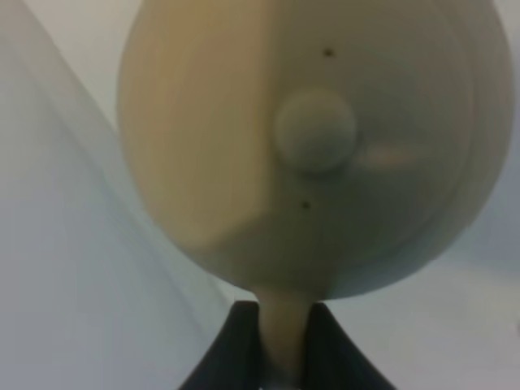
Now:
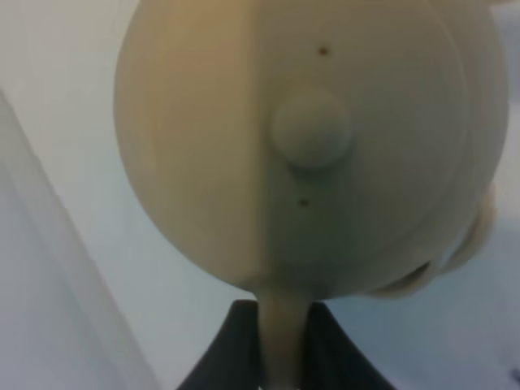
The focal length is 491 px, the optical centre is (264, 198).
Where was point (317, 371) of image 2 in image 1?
on the gripper
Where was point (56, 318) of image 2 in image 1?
[54, 139]
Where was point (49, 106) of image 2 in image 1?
out of view
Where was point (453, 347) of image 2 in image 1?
out of view
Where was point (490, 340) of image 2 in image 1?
out of view
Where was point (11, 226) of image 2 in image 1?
out of view
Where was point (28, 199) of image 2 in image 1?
out of view
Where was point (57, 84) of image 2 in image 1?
out of view
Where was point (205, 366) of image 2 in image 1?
on the gripper
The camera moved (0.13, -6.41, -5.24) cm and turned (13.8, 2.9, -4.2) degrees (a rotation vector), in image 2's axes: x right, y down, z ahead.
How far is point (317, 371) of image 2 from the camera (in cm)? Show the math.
Same point in image 1: it moves with the camera, so can't triangulate
Estimated depth ≈ 9.4 cm
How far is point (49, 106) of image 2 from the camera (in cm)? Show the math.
Same point in image 1: out of view, so can't triangulate
Estimated depth ≈ 32.9 cm
